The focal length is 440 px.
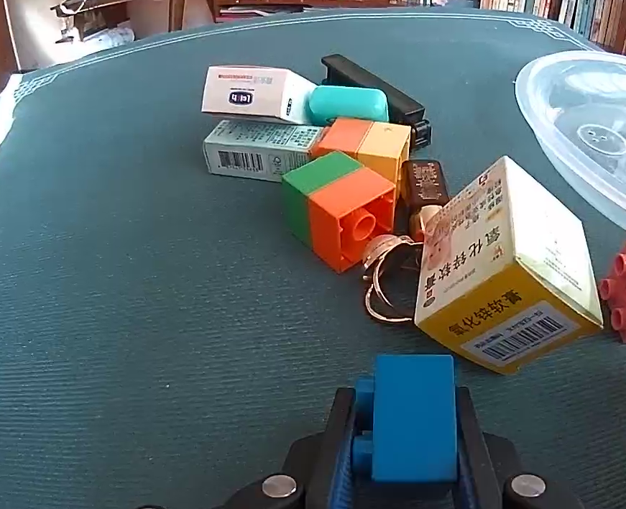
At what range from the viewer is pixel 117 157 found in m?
0.274

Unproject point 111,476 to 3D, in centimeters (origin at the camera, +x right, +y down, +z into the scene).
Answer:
(-7.3, 7.3, 12.7)

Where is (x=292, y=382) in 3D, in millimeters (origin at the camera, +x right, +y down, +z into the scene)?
(-8, 44, 150)

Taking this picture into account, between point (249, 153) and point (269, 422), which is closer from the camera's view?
point (269, 422)

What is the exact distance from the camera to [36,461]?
131 millimetres

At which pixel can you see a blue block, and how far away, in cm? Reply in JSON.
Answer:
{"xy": [414, 420], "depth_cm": 9.2}

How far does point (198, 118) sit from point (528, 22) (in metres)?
0.464

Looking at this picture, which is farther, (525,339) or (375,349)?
(375,349)

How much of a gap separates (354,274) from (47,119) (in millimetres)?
353

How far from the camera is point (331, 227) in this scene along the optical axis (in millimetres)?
171

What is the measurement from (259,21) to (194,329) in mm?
449

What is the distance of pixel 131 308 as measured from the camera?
18.0 cm

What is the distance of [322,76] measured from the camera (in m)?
0.333

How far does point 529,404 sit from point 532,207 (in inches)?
2.67

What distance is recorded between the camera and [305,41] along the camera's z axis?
0.412 metres

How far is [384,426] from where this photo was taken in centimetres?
9.2

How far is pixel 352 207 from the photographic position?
16.7 cm

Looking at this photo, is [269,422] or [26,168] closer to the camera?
[269,422]
